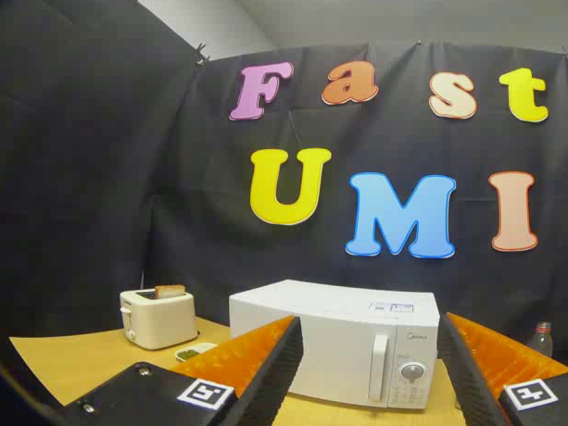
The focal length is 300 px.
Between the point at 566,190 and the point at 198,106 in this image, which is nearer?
the point at 566,190

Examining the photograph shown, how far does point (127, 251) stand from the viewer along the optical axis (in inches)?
46.16

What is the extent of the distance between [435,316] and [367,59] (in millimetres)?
1135

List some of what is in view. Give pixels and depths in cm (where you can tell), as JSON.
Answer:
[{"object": "microwave", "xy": [349, 349], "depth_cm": 46.6}, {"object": "counter", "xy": [73, 368]}]

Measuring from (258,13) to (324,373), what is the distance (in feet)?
9.811

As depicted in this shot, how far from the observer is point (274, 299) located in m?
0.591

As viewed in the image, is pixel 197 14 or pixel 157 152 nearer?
pixel 157 152

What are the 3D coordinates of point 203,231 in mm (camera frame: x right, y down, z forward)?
(-324, 82, 1177)

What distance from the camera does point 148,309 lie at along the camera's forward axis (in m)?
0.703

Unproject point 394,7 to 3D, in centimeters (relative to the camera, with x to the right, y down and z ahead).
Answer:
(71.9, -188.4, 177.7)

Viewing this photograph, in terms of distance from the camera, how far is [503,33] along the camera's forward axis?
1.545 meters

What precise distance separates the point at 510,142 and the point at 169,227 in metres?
1.371

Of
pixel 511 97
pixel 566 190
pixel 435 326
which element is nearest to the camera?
pixel 435 326

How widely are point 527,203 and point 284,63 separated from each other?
1.195m

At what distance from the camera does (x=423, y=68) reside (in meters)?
0.974

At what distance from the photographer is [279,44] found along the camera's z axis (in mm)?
2592

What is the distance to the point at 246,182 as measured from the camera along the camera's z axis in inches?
45.36

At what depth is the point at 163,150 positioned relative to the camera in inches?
51.60
